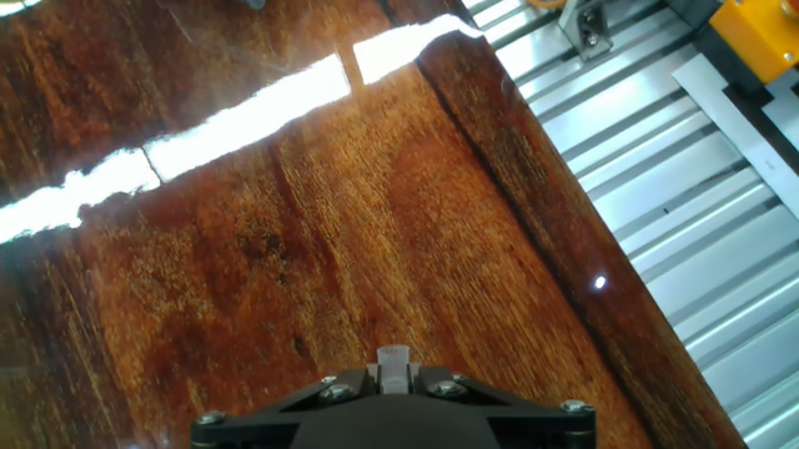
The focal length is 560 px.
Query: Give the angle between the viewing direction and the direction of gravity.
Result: About 11 degrees
